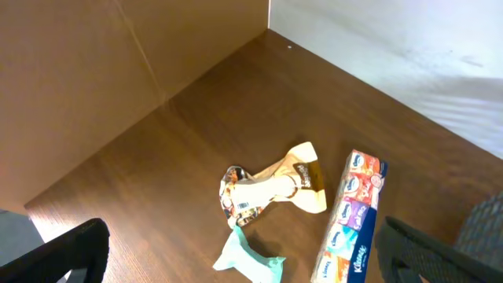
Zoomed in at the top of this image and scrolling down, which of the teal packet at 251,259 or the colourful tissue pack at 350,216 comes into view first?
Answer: the colourful tissue pack
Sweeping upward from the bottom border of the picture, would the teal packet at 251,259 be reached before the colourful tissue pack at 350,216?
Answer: yes
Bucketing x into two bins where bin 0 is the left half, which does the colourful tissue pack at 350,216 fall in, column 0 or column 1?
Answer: column 1
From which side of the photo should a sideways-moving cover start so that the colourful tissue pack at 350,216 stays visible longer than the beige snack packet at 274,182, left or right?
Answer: left
